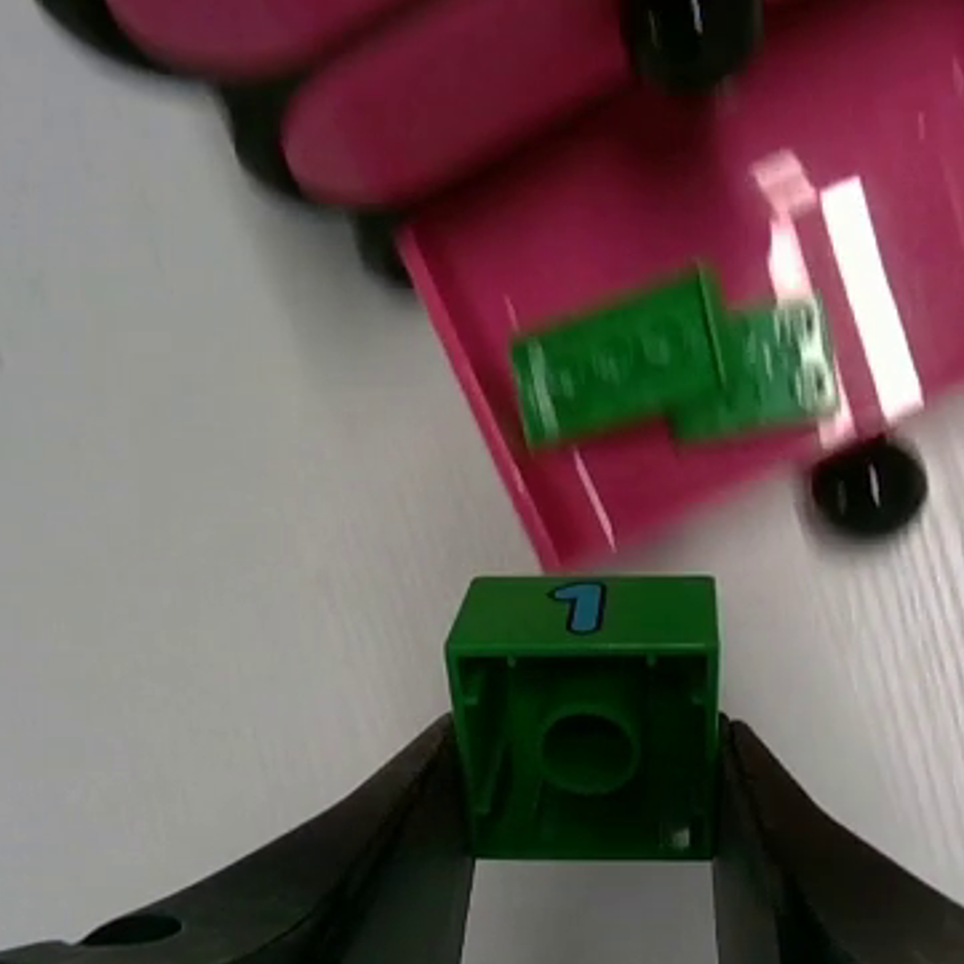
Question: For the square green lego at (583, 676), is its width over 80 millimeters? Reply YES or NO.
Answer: NO

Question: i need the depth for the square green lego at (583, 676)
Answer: 128 millimeters

